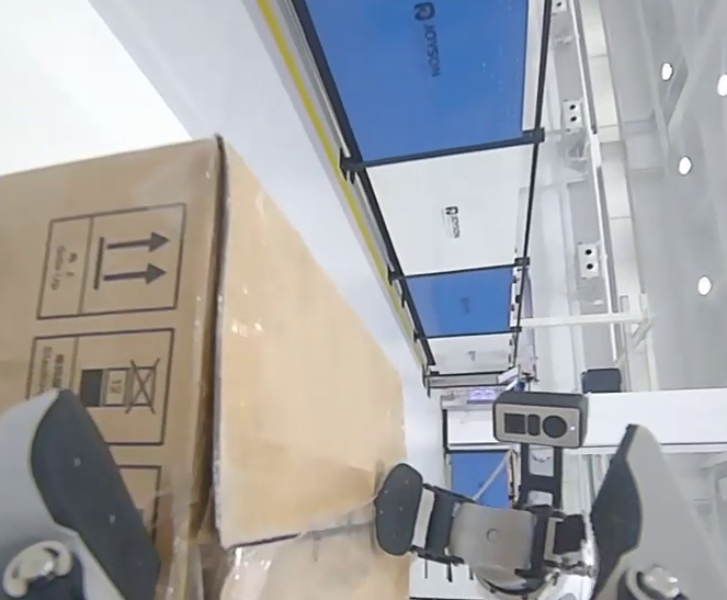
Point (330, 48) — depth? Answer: Somewhere near 266.1 centimeters.
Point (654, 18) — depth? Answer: Somewhere near 743.5 centimeters.
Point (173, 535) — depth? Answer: Somewhere near 12.2 centimeters.
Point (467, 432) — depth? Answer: Somewhere near 741.6 centimeters.
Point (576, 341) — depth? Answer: Somewhere near 744.5 centimeters.
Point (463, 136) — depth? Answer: Somewhere near 312.0 centimeters.
